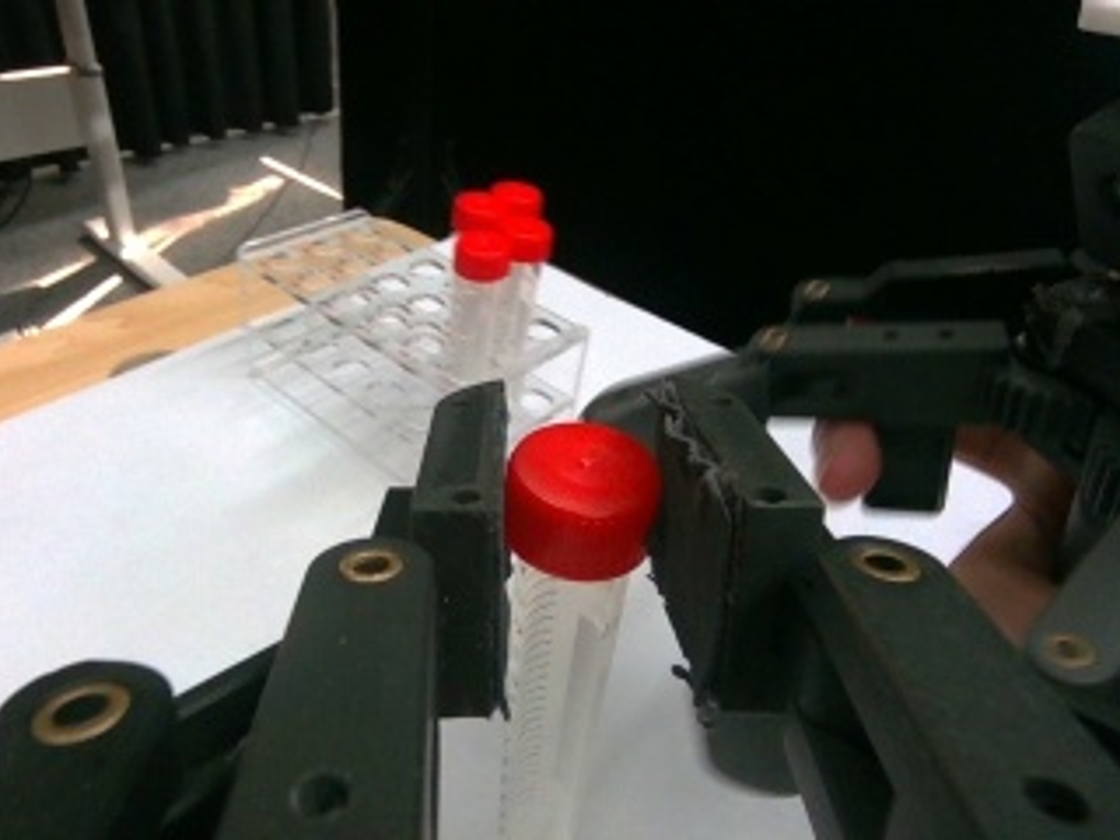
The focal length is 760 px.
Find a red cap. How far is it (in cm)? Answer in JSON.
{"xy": [554, 502], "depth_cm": 8.4}
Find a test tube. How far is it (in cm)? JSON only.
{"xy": [610, 502], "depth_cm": 8.6}
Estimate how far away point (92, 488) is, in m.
0.329
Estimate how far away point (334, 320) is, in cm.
33.5
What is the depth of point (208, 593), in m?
0.294
